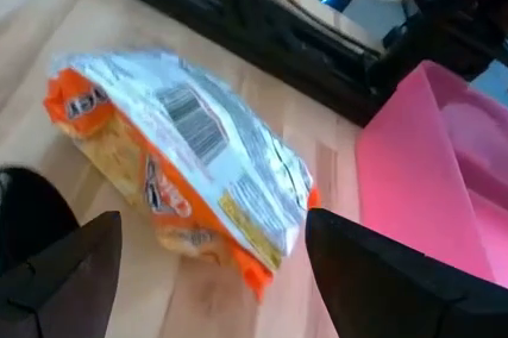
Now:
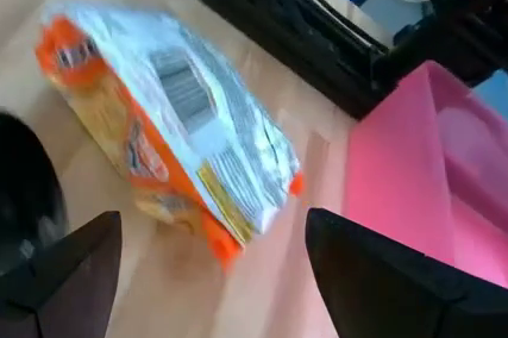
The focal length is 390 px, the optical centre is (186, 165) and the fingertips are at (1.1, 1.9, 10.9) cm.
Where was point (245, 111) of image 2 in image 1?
[255, 134]
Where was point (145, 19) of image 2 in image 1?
[147, 60]
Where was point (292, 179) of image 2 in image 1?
[308, 195]
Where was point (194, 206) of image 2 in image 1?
[220, 237]
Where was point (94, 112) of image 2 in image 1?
[108, 156]
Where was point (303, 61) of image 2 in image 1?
[301, 76]
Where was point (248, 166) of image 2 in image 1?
[265, 189]
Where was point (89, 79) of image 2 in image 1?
[100, 124]
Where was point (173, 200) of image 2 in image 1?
[196, 233]
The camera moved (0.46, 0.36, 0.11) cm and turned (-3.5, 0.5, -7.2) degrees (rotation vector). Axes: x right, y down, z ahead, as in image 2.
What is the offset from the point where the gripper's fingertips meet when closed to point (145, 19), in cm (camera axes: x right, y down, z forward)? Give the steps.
Match in image 1: (147, 60)
Lens distortion: small
Without the rotation = (147, 60) rotated by (3.5, -0.5, 7.2) degrees = (158, 30)
Shift in x = 158 − 145 = 13 px
Pixels from centre = 158 − 186 = -28 px
Depth = (focal length × move right − pixels from centre × move ahead) ÷ shift = (390 × 0.46 − (-28) × 0.11) ÷ 13 = (179.4 − (-3.08)) ÷ 13 = 182.48 ÷ 13 = 14.0 cm
Right of the camera = (x − centre x) × depth ÷ focal length = (145 − 186) × 14.0 ÷ 390 = -1.5 cm
Down from the camera = (y − centre y) × depth ÷ focal length = (19 − 165) × 14.0 ÷ 390 = -5.2 cm
From the fingertips = (right, down, depth) − fingertips = (-1.5, -5.2, 14.0) − (1.1, 1.9, 10.9) = (-2.6, -7.1, 3.1) cm
Is that point where the fingertips would close? no
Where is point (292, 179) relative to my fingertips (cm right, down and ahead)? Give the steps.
Match in image 1: (308, 195)
Lens distortion: small
Without the rotation = (308, 195) rotated by (3.5, -0.5, 7.2) degrees = (301, 186)
Shift in x = 301 − 292 = 9 px, too small to triangulate
Depth by eye ≈ 18.1 cm
Right of the camera = (x − centre x) × depth ÷ focal length = (292 − 186) × 18.1 ÷ 390 = 4.9 cm
Down from the camera = (y − centre y) × depth ÷ focal length = (179 − 165) × 18.1 ÷ 390 = 0.6 cm
From the fingertips = (right, down, depth) − fingertips = (4.9, 0.6, 18.1) − (1.1, 1.9, 10.9) = (3.8, -1.3, 7.2) cm
Is that point where the fingertips would close? no
